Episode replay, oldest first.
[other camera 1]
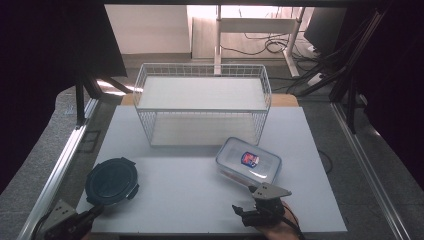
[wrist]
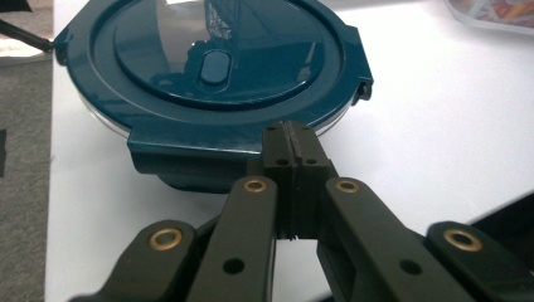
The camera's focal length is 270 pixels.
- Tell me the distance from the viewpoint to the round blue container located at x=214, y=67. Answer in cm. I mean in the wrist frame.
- 14.5 centimeters
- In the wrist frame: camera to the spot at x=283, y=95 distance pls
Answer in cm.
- 13.7 centimeters
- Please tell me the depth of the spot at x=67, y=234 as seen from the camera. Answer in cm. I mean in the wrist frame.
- 14.0 centimeters
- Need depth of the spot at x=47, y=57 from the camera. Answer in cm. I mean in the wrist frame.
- 118.8 centimeters
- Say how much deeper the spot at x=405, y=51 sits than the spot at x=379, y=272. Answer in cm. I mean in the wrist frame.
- 22.8 centimeters
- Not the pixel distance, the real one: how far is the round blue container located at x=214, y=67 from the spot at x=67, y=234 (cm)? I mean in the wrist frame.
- 11.6 centimeters
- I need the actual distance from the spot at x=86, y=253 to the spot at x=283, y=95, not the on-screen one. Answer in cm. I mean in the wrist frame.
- 12.6 centimeters
